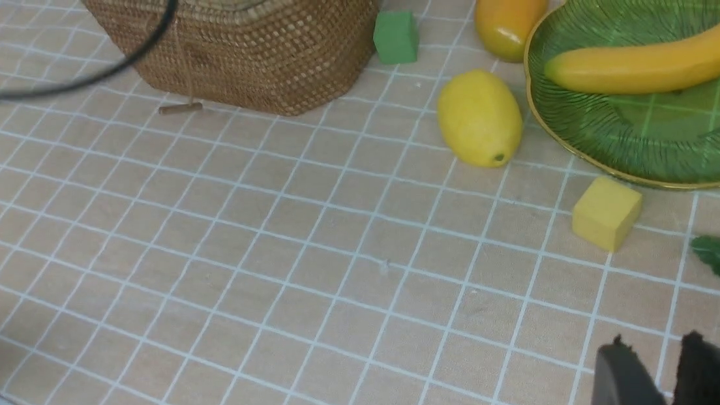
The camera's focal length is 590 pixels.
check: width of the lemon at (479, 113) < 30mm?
No
